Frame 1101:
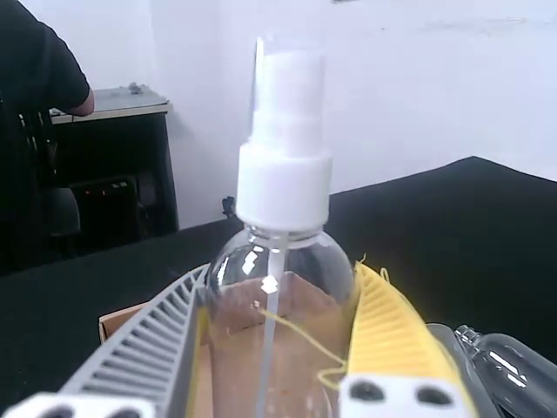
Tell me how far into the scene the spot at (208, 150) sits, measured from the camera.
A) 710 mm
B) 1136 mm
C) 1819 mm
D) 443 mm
C
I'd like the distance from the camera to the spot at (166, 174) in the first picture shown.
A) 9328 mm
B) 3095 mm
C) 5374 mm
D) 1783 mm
D
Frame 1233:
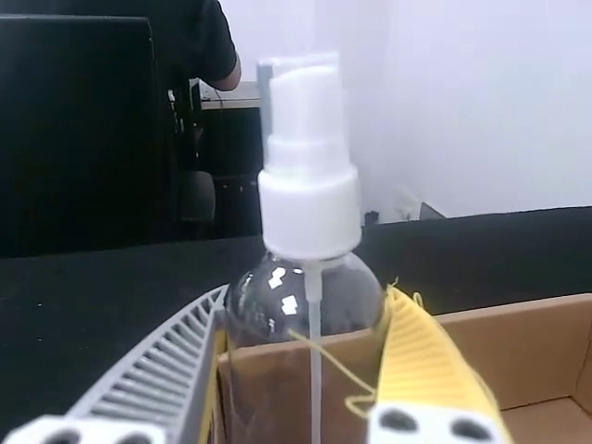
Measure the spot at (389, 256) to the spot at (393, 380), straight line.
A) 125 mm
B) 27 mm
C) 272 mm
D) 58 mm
C
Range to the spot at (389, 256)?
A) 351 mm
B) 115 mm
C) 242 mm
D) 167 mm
A
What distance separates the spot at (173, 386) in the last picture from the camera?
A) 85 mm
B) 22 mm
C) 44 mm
A
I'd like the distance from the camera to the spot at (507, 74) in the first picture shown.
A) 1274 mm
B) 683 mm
B
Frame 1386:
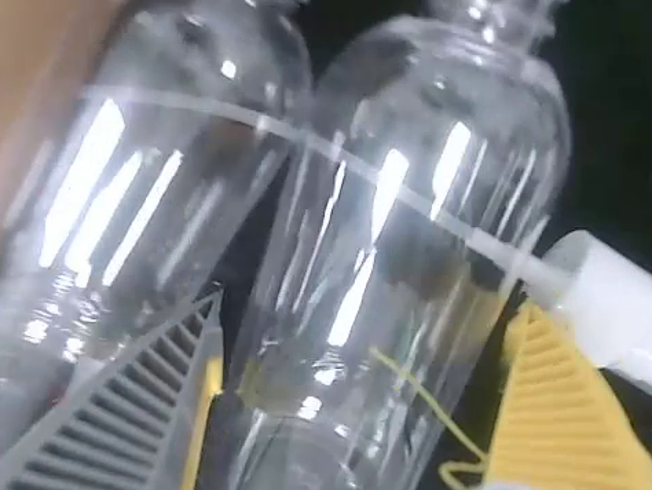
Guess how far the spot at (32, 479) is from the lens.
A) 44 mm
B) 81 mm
B
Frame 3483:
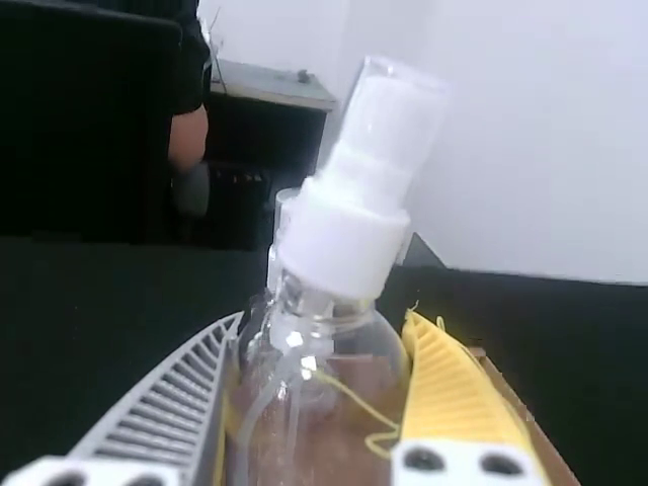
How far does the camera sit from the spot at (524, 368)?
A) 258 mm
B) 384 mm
B
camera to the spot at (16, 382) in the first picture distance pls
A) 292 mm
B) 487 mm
A
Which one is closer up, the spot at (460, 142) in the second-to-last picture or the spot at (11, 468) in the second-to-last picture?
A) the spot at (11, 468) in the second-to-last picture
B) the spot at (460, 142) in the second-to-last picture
A
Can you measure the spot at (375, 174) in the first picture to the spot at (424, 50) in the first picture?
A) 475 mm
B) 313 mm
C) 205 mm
B
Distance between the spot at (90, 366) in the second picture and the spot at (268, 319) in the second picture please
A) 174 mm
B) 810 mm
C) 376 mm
A
